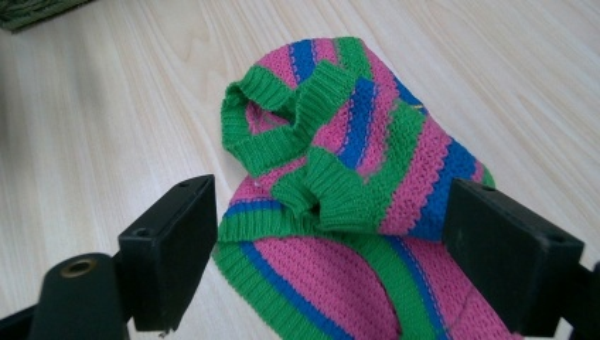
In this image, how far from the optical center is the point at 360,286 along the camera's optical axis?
0.169 meters

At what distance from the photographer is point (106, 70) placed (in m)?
0.244

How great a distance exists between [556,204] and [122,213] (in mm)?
264

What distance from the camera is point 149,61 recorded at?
0.792 feet

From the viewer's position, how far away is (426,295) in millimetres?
161

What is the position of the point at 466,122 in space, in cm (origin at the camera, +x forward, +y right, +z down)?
(19.6, 10.7, -3.0)

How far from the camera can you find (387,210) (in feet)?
0.474

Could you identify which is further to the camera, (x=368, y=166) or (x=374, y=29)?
(x=374, y=29)

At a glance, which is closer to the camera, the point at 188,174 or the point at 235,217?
the point at 235,217

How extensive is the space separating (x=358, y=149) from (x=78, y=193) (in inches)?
7.48

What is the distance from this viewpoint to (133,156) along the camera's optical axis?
21.4 centimetres

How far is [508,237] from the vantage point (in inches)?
2.78

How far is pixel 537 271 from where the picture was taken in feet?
0.207

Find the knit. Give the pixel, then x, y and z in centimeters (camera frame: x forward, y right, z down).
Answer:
(354,176), at (15.4, 2.8, 0.3)

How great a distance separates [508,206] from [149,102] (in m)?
0.231

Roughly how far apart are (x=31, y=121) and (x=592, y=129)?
387mm

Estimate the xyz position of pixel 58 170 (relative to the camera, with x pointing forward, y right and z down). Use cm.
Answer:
(21.7, -17.1, 0.1)
